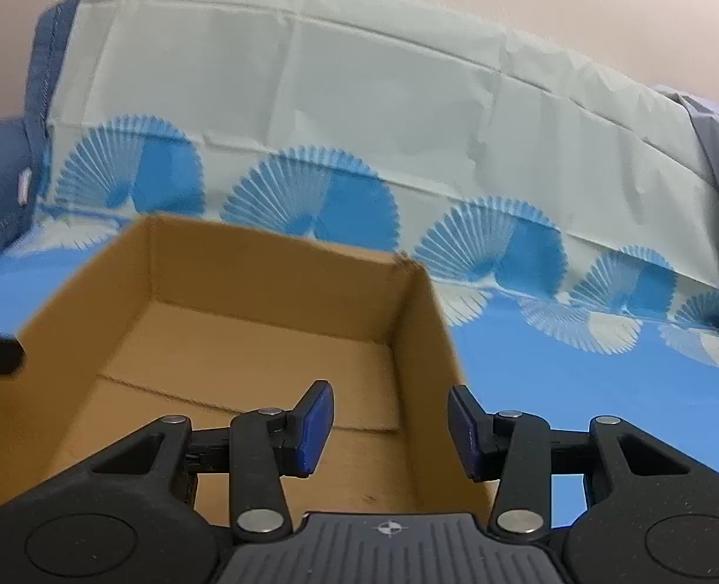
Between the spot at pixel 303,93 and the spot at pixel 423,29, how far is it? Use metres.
about 0.209 m

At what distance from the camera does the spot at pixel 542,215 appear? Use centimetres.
about 66.8 cm

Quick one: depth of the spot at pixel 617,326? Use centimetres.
about 66.4 cm

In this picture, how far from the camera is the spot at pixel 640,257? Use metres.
about 0.698 m

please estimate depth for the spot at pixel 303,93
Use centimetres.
about 59.7 cm

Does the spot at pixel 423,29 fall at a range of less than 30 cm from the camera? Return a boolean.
false

